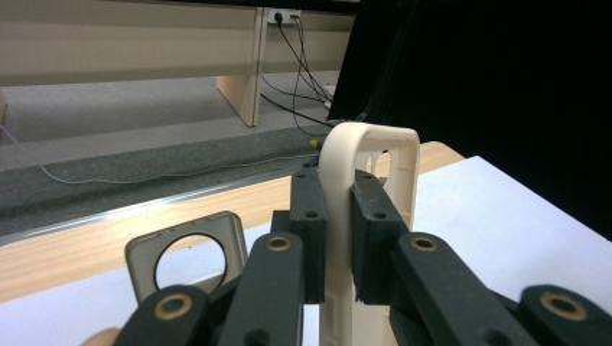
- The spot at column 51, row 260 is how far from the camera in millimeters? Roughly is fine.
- Approximately 357 millimeters.
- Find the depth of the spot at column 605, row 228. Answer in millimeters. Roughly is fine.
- Approximately 887 millimeters.
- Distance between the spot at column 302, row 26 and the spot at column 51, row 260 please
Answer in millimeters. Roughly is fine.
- Approximately 1542 millimeters.
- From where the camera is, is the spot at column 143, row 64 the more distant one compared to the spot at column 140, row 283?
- Yes.
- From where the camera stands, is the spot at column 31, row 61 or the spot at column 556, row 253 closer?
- The spot at column 556, row 253.
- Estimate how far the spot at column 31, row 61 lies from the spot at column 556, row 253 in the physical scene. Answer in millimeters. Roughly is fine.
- Approximately 1770 millimeters.
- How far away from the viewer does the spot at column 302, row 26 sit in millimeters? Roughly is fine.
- Approximately 1610 millimeters.
